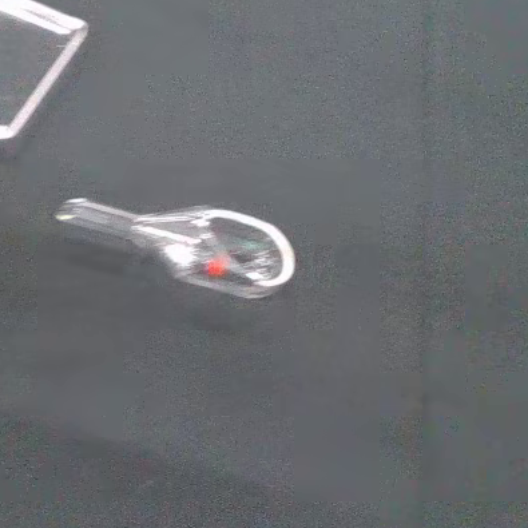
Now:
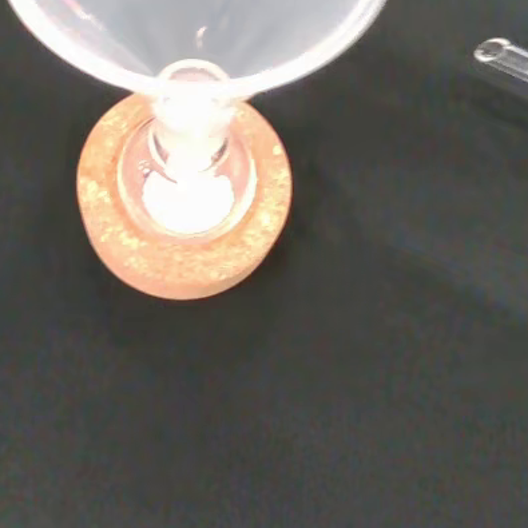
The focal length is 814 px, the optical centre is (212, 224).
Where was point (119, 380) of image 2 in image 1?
out of view
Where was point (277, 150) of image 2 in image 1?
out of view
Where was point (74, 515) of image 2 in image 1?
out of view
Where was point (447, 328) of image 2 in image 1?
[59, 473]
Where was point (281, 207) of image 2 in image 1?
out of view
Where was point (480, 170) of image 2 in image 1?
[82, 316]
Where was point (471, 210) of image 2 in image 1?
[75, 354]
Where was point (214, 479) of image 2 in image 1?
out of view
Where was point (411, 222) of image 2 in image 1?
[15, 375]
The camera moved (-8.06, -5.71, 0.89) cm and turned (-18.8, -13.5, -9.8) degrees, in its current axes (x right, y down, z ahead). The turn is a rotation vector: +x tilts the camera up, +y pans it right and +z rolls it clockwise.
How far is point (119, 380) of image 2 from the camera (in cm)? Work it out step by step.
Match in image 1: out of view, so can't triangulate
Depth: about 30.7 cm
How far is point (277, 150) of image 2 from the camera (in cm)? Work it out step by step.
Match in image 1: out of view, so can't triangulate
Depth: about 31.0 cm
